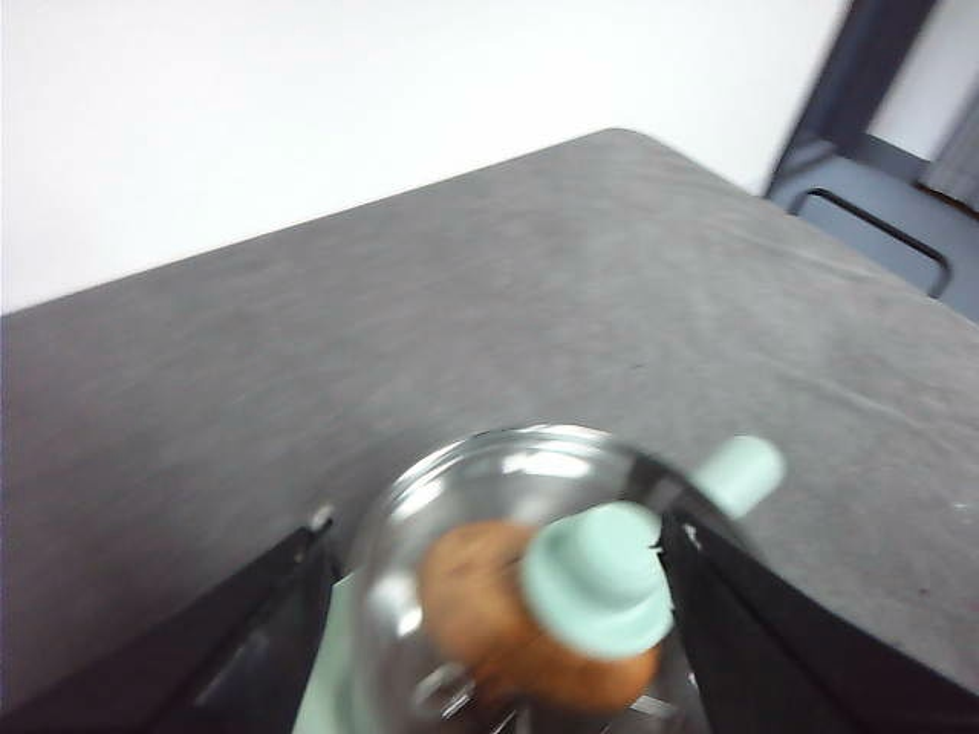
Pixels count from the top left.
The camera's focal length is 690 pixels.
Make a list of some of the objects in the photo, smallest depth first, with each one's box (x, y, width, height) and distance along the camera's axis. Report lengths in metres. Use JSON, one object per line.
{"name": "brown potato", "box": [419, 521, 240, 192], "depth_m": 0.238}
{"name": "metal bowl", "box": [350, 425, 393, 309], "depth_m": 0.299}

